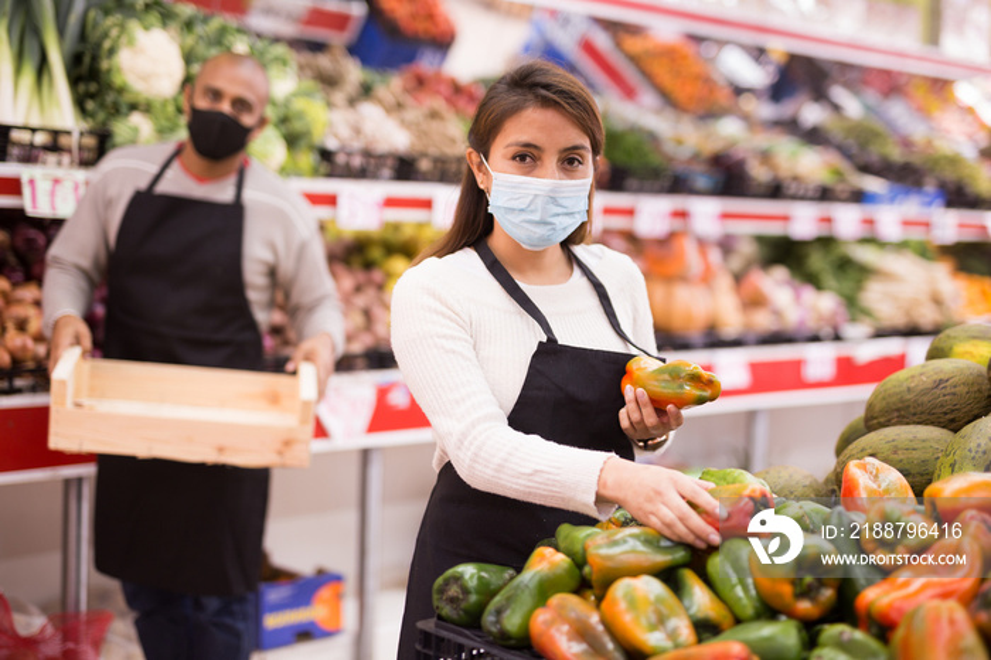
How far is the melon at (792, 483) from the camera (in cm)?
171.7
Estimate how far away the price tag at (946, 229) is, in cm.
537.1
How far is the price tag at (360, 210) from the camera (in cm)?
336.3
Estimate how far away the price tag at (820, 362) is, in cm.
469.9
